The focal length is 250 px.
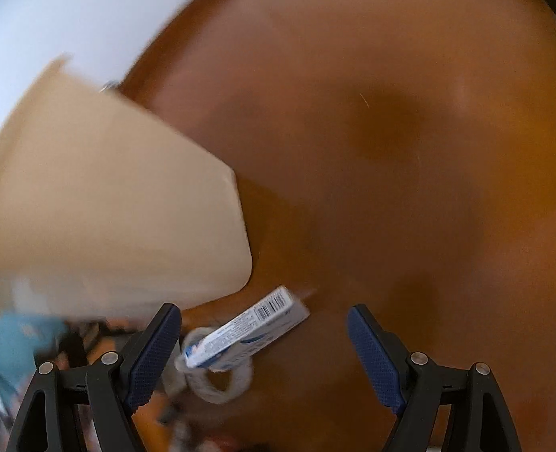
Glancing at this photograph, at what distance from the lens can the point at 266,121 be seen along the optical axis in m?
0.267

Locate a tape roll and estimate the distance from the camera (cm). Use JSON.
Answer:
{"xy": [218, 380], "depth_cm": 22.2}

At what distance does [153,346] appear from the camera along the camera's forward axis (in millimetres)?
78

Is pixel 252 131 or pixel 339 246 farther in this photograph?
pixel 252 131

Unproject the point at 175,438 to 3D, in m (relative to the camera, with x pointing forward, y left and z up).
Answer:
(0.233, 0.147, -0.310)

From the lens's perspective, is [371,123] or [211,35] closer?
[371,123]

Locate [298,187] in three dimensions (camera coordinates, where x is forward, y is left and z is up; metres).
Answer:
(0.225, -0.019, 0.035)

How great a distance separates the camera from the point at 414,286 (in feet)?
0.506

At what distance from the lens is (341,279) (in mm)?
185

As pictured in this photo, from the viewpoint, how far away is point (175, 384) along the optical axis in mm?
254

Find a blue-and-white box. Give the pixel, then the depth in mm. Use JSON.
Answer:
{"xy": [246, 332], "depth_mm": 156}

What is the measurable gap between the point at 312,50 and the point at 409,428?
36.0 cm

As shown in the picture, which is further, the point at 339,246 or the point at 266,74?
the point at 266,74

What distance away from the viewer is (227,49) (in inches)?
15.04

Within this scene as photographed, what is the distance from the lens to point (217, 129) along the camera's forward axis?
12.45 inches

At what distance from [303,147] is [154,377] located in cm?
22.2

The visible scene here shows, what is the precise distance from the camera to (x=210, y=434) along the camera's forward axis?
20.7 cm

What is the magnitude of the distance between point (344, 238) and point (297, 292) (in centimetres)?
6.0

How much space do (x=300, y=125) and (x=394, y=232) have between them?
0.145 metres
